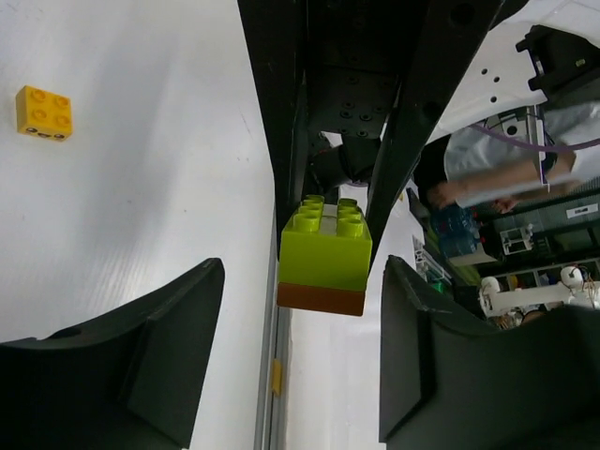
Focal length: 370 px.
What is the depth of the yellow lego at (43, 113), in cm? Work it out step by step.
Physical size ≈ 3.5 cm
Edge pixels: (39, 136), (48, 92)
Apparent size = √((48 − 39)² + (136 − 92)²) = 45 px
Depth = focal length × physical size / apparent size = 370 × 3.5 / 45 = 28.8 cm
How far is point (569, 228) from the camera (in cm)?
440.0
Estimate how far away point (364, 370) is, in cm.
60.1
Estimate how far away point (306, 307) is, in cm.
13.6
